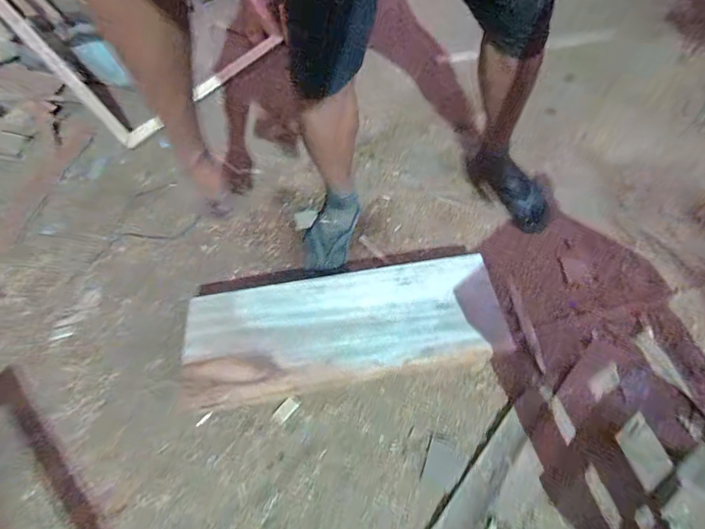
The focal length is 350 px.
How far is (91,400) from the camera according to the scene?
0.756 metres

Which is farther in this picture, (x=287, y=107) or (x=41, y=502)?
(x=287, y=107)

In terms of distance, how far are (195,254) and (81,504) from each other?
0.557 meters

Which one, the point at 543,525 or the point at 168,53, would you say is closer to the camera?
the point at 543,525

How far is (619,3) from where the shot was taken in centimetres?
126.6

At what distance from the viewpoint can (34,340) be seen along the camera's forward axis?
32.30 inches

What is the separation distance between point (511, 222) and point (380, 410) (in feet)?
1.888

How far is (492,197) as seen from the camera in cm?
94.8

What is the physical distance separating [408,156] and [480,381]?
67.6 cm

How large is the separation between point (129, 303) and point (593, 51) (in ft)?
5.692

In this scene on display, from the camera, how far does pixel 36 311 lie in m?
0.852

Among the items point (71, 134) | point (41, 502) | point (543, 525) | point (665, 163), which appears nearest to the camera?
point (543, 525)

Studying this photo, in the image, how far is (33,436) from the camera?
2.354 feet

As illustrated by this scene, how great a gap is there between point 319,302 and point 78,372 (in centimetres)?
57.2

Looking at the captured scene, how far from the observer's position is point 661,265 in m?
0.817

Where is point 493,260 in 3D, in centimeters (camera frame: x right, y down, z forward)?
(34.8, -1.1, 85.9)

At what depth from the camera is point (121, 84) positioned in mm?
1176

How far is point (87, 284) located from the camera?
2.911 ft

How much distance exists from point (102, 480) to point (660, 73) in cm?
189.7

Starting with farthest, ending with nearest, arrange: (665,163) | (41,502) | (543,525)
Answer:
1. (665,163)
2. (41,502)
3. (543,525)

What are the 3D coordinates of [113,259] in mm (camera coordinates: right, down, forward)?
(-614, -13, 896)

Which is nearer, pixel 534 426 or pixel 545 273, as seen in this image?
pixel 534 426

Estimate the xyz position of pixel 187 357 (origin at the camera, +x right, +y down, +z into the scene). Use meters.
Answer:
(-0.326, 0.185, 0.688)
